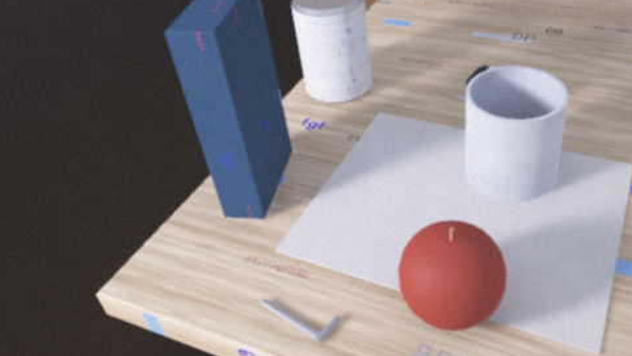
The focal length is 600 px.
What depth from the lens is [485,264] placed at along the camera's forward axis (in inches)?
14.71

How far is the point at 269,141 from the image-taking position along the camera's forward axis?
0.526 metres

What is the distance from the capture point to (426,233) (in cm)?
39.6

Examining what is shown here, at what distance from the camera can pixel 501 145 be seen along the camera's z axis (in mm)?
457

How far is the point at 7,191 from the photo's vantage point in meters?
0.795

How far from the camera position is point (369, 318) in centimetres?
43.3
